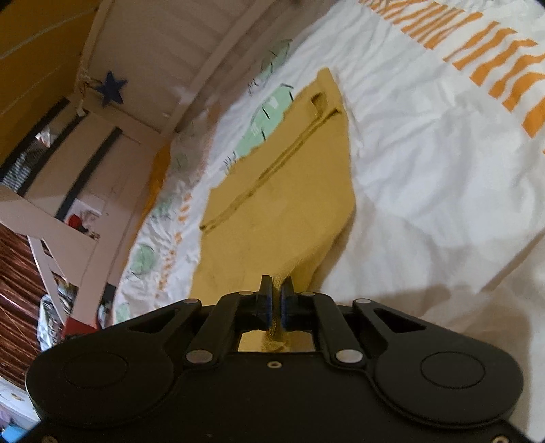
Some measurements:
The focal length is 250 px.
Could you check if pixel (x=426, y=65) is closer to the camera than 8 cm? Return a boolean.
false
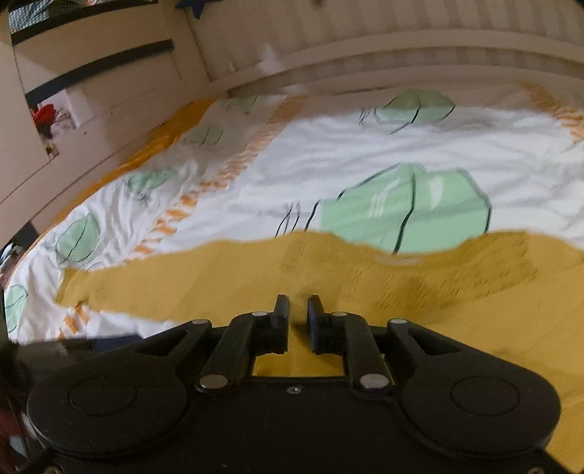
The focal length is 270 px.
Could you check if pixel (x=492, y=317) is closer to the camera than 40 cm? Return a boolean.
true
